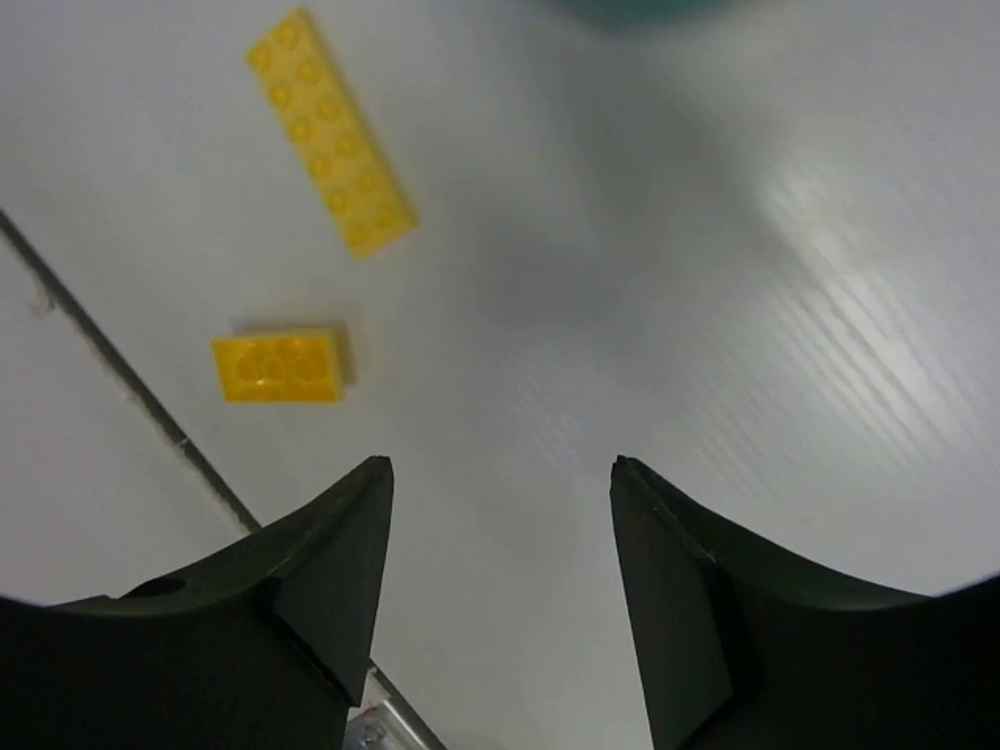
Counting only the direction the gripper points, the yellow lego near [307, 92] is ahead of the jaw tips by 0.170m.
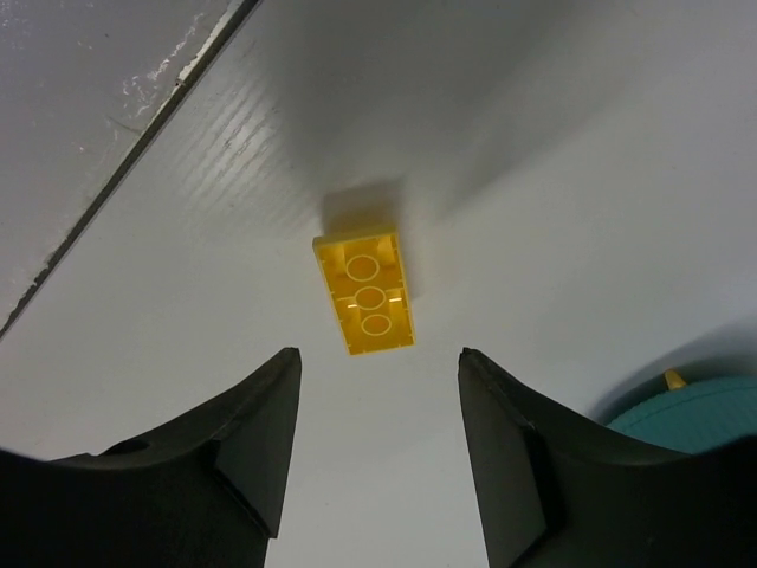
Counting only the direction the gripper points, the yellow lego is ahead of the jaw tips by 0.042m.
